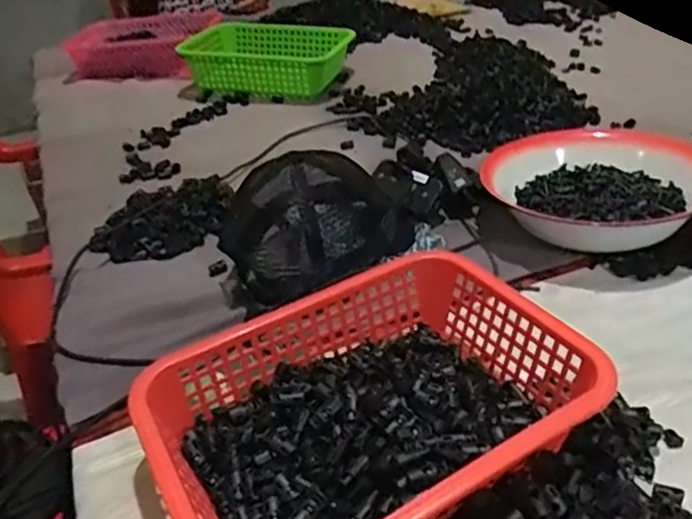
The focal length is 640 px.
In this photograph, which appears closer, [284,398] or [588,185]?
[284,398]

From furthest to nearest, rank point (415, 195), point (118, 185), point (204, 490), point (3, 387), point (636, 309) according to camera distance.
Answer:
point (3, 387) > point (118, 185) > point (415, 195) > point (636, 309) > point (204, 490)

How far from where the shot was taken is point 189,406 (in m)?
0.500

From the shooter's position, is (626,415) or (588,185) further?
(588,185)

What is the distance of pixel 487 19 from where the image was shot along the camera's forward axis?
4.947ft

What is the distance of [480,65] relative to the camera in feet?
3.444

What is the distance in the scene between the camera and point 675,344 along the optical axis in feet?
1.899

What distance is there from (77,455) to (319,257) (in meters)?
0.275

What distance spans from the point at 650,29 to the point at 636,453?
1.180m

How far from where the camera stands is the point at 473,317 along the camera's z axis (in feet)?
1.822

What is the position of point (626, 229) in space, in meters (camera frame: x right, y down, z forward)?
(0.294, -0.032, 0.675)

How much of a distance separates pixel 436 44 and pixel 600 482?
109.5 cm

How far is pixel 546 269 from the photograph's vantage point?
67.9cm

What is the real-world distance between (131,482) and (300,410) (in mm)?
137

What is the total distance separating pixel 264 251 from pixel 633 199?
0.420 metres

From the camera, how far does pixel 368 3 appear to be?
1542 millimetres

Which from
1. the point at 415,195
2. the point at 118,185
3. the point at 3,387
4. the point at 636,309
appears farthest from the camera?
the point at 3,387

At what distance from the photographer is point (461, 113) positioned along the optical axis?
3.168ft

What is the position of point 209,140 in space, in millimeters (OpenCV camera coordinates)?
(-213, -186, 1000)

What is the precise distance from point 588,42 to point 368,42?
463 mm

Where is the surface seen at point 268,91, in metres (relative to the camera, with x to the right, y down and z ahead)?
(-0.136, -0.296, 1.133)

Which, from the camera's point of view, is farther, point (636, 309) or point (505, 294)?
point (636, 309)

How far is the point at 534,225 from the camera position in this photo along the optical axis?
710 millimetres
